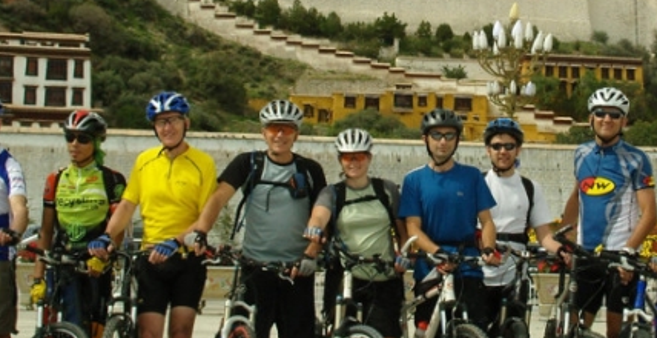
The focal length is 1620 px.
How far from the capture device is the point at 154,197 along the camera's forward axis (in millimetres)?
8408

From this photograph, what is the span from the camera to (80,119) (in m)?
8.74

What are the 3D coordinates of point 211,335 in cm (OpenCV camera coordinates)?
(-106, 151, 1478)

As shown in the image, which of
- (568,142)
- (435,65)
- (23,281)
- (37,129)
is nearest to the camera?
(23,281)

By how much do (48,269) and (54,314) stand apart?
0.23 metres

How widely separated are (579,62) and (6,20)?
1961cm

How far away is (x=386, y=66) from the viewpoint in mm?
54224

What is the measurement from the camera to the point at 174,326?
27.1 ft

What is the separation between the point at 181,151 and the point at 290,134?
0.57m

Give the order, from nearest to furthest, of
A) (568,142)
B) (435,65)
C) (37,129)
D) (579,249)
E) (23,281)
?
(579,249) → (23,281) → (37,129) → (568,142) → (435,65)

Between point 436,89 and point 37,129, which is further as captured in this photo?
point 436,89

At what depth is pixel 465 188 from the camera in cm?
841

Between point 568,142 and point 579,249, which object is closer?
point 579,249

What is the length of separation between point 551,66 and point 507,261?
4817cm

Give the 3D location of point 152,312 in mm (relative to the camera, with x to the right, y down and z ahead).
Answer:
(-886, 725, 8251)

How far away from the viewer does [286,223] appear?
8.47 meters

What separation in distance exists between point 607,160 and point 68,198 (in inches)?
114

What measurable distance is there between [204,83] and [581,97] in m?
12.4

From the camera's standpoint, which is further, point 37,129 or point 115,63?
point 115,63

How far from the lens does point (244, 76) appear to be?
53.6m

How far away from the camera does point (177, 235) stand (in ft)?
27.4

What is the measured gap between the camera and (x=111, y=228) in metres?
8.44

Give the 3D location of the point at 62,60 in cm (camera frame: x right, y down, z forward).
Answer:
(-794, -323, 4897)
